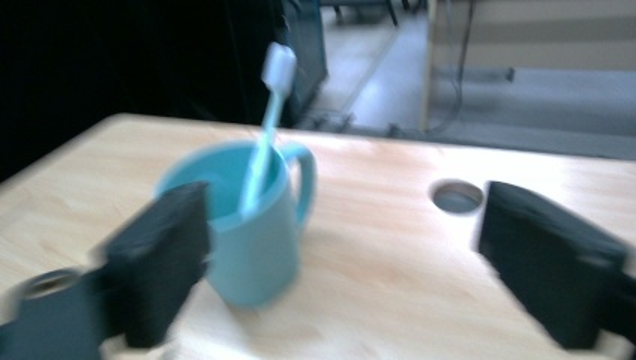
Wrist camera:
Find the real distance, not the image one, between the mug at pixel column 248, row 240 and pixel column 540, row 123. 1.676 metres.
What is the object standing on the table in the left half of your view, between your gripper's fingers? A mug with a toothbrush in it
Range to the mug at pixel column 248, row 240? 0.195 metres.
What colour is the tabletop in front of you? The tabletop is a light wood colour.
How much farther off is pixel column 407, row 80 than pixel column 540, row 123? 0.545 metres.
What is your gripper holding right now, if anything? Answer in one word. Nothing
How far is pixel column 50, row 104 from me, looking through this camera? 0.994 metres.
